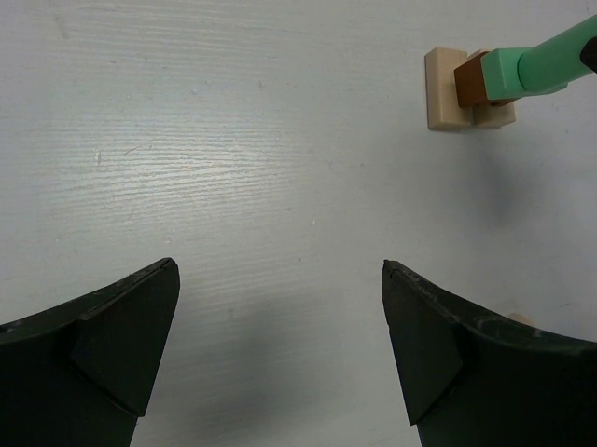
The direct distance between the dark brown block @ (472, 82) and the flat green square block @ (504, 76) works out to 29 millimetres.
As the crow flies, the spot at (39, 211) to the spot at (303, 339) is 177 millimetres.
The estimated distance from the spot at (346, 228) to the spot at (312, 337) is 79 millimetres.
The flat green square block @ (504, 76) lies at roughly 236 millimetres from the camera.
